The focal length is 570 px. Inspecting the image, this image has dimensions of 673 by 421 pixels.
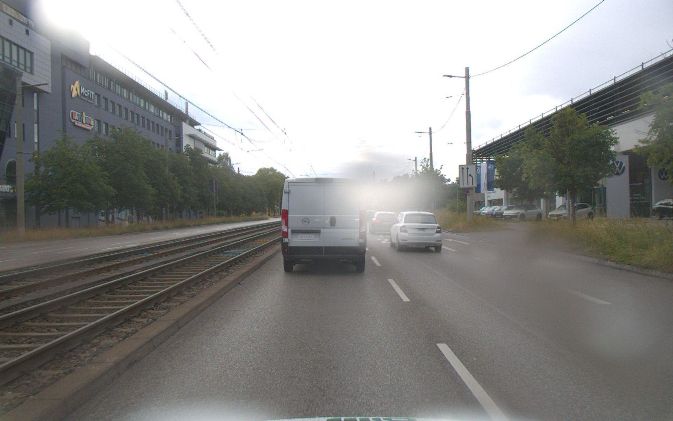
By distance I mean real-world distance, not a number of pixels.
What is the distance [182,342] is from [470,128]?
37.2 m

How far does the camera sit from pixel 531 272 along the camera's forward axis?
14.2 metres

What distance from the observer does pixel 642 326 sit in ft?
24.9

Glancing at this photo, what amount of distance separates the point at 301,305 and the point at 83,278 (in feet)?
21.8

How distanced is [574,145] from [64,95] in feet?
216

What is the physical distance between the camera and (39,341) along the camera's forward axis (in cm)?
683

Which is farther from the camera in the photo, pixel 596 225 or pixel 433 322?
pixel 596 225

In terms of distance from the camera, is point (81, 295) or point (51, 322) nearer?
point (51, 322)

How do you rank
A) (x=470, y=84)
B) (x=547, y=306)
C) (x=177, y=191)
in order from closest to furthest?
(x=547, y=306)
(x=470, y=84)
(x=177, y=191)

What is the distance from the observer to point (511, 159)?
54.7 meters

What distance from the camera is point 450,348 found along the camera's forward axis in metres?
6.29

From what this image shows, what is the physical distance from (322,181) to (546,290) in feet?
16.9

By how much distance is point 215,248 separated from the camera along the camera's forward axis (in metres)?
22.7

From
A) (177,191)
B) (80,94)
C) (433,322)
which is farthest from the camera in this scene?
(80,94)

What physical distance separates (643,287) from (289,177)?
7.71 meters

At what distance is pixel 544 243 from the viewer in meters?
22.5

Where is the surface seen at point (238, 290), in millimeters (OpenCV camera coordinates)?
(-1960, 1498, 10690)

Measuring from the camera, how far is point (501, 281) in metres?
12.3

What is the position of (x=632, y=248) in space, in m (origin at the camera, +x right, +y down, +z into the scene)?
(8.41, 1.15, 16.36)

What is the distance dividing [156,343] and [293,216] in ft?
21.7

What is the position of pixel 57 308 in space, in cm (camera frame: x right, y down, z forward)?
(-452, 153, 900)

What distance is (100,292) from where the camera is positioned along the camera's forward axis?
10528mm

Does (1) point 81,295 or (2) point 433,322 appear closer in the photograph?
(2) point 433,322
